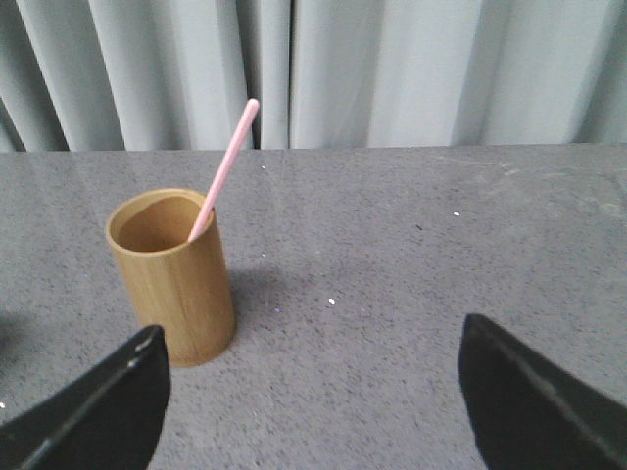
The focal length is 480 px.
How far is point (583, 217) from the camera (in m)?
0.56
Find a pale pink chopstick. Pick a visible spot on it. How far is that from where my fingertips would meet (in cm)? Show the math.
Where the fingertips would meet: at (322, 356), depth ≈ 11.7 cm
Pale pink chopstick: at (251, 108), depth ≈ 32.8 cm
Ahead = object depth − fingertip depth = 32.8 − 11.7 = 21.1 cm
Right of the fingertips ≈ -4.3 cm
Down from the fingertips ≈ -11.0 cm
Straight-line distance = √(ahead² + right² + down²) = √(21.1² + (-4.3)² + (-11.0)²) = 24.2 cm
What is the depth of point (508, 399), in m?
0.09
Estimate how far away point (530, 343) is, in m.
0.42
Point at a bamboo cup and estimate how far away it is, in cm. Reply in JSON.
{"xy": [174, 278], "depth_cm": 34.6}
